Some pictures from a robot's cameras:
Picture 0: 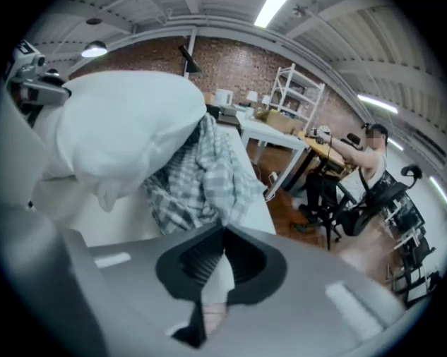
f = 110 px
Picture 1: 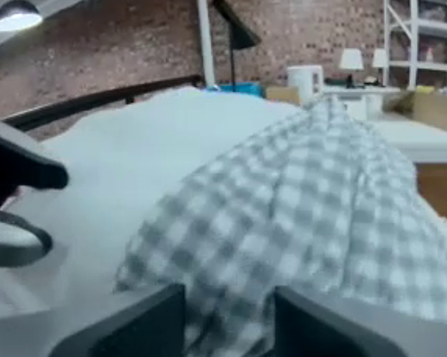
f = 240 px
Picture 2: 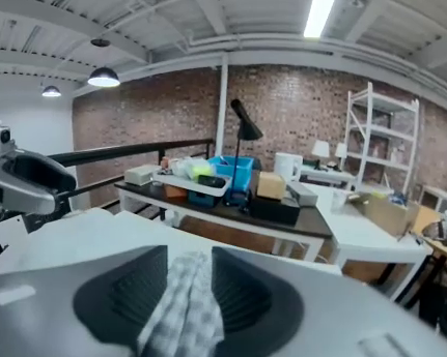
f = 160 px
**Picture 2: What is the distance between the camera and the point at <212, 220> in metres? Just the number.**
0.73

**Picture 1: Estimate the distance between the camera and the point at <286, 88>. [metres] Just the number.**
0.76

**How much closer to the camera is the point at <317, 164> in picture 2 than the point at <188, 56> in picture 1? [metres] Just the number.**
0.84

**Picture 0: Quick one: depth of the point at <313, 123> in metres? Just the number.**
2.51

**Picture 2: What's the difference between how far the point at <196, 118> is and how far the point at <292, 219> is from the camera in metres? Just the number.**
2.24

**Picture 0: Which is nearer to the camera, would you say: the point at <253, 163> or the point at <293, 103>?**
point at <253, 163>

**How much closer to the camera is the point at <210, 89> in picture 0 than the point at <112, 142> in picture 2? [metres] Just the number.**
1.51

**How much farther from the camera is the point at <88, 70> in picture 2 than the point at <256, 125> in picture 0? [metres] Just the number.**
2.03

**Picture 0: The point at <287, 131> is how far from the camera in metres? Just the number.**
0.75

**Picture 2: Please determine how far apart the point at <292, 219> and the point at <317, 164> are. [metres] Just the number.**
1.62

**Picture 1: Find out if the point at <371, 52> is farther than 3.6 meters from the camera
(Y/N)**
N.

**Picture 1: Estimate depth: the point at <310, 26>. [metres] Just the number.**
2.36

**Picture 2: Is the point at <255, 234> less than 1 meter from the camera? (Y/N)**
N.

